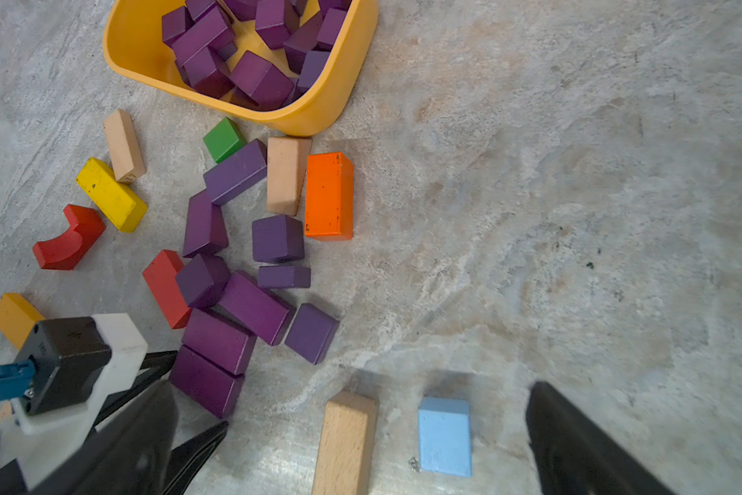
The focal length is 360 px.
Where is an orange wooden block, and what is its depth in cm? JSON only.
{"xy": [330, 168], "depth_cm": 28.1}
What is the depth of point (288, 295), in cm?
30.6
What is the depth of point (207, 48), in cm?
34.4
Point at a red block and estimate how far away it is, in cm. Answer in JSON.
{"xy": [60, 253], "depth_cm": 37.5}
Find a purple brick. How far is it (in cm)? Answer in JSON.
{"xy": [259, 310], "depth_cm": 29.4}
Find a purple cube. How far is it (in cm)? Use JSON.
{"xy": [313, 330], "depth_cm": 27.5}
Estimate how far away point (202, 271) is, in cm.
30.1
